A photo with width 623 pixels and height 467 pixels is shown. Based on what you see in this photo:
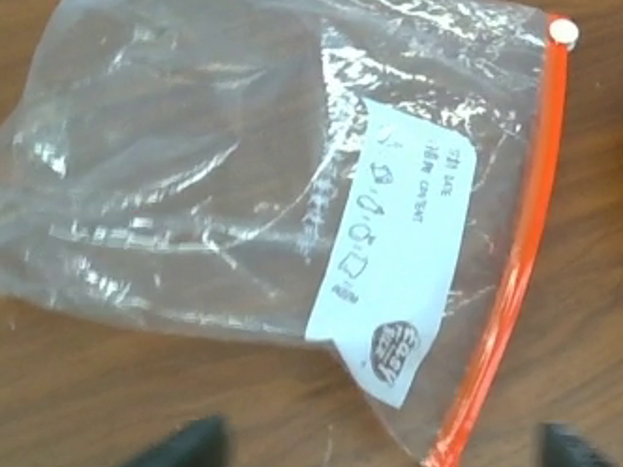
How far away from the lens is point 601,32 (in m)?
0.437

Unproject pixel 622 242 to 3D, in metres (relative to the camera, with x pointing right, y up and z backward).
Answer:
(0.161, -0.004, -0.364)

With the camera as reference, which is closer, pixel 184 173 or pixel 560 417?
pixel 560 417

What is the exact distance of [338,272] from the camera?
1.062 feet

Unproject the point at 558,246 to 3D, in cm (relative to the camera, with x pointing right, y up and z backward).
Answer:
(12.7, -0.6, -36.5)

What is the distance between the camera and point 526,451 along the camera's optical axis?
31.3 cm

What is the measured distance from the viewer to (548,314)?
34.6 centimetres

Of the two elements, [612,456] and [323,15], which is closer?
[612,456]

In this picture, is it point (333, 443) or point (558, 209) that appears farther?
point (558, 209)

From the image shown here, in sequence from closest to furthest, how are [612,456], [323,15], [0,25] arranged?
1. [612,456]
2. [323,15]
3. [0,25]

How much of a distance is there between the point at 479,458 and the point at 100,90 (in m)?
0.255

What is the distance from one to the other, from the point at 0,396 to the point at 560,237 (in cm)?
27.5

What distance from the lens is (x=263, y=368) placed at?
0.339 m

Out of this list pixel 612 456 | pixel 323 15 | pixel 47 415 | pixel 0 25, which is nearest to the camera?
pixel 612 456

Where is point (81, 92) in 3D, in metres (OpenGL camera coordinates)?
(-0.110, 0.067, -0.387)

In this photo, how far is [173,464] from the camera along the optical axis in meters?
0.117

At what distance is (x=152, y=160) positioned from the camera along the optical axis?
36.7 centimetres

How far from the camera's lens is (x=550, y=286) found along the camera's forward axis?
1.160ft

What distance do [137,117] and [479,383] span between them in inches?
8.26

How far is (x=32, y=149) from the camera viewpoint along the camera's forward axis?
0.374 meters

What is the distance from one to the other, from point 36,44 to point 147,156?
12.3cm

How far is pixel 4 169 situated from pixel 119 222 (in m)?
0.071

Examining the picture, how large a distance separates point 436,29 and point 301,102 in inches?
3.55
